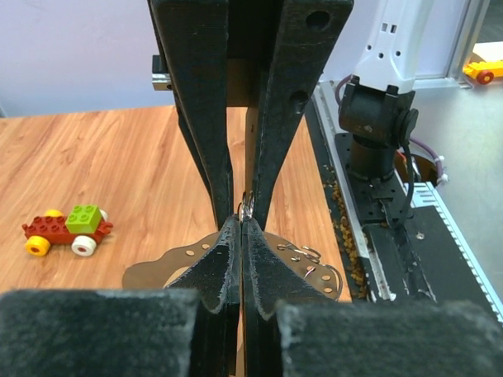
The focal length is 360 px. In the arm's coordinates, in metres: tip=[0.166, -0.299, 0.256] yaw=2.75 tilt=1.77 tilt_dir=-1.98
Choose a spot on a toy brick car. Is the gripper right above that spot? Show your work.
Toy brick car: pixel (80, 230)
Spot straight below the gripper: below the image
Error right in the image ≈ -0.230 m
Error up in the image ≈ 0.198 m
Image right, in the arm's axes = (cos(yaw), sin(yaw)) = (cos(2.75), sin(2.75)) = (-0.924, 0.382)
Image up, in the arm's axes = (-sin(yaw), cos(yaw)) = (-0.382, -0.924)
Move = error right · image right + error up · image up = -0.230 · (-0.924, 0.382) + 0.198 · (-0.382, -0.924) = (0.137, -0.271) m
Goal = tip + move = (0.166, -0.299) + (0.137, -0.271) = (0.303, -0.570) m
Length of the move = √(0.137² + (-0.271)²) = 0.304 m
Lined up (within 0.02 m)? 0.304 ≥ 0.02, so no
